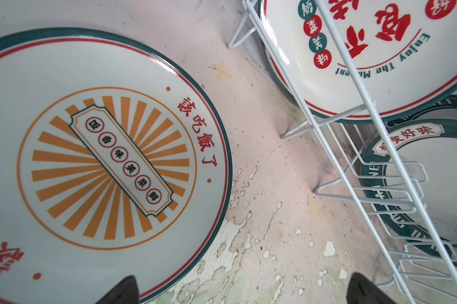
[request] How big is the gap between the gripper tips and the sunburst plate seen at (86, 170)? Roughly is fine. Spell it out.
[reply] Thirteen centimetres
